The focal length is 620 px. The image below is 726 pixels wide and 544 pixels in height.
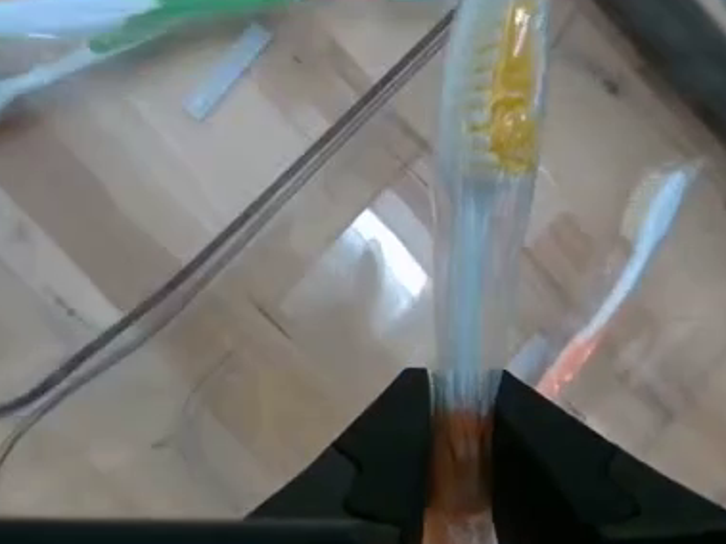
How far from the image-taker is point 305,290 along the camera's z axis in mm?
241

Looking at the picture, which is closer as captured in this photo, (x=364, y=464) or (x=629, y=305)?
(x=364, y=464)

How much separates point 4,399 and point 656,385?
0.25 m

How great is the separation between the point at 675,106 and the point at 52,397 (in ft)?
0.89

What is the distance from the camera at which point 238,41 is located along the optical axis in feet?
0.81

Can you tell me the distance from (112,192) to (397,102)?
115 millimetres

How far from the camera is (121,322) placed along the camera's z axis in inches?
9.26

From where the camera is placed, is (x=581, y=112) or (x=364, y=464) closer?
(x=364, y=464)

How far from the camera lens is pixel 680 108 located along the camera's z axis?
0.839ft

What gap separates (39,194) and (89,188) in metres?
0.02

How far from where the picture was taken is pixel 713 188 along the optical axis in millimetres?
254

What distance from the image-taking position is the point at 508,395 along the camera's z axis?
0.301 ft

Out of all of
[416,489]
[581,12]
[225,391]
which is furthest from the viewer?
[581,12]

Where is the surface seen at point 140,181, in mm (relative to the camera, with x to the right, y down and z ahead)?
(-84, -34, 240)

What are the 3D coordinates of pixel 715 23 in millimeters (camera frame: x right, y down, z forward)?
(146, -103, 252)

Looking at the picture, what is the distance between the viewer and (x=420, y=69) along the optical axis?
0.825 ft

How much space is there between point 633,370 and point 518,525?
0.19m

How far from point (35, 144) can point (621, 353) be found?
0.24 meters

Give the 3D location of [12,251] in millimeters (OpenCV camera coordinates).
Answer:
(-129, -7, 235)

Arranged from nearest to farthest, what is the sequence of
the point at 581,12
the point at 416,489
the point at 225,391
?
1. the point at 416,489
2. the point at 225,391
3. the point at 581,12

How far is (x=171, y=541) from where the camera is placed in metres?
0.04

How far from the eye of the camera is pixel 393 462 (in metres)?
0.07
